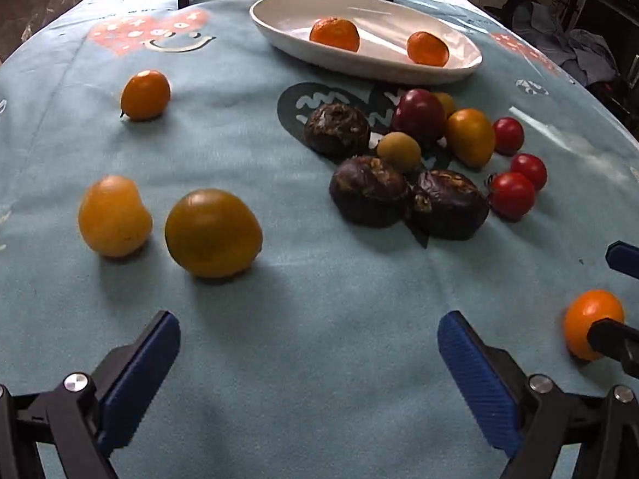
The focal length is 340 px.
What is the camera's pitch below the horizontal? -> 54°
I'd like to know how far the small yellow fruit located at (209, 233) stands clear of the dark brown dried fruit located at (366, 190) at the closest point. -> 4.5 cm
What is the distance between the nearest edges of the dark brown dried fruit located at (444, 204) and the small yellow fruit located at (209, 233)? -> 7.9 cm
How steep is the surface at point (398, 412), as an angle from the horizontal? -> 0°
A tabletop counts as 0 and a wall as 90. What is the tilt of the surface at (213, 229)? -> 41°
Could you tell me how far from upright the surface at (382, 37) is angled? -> 89°
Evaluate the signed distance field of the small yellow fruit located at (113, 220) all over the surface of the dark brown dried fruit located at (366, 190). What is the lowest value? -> 8.9 cm
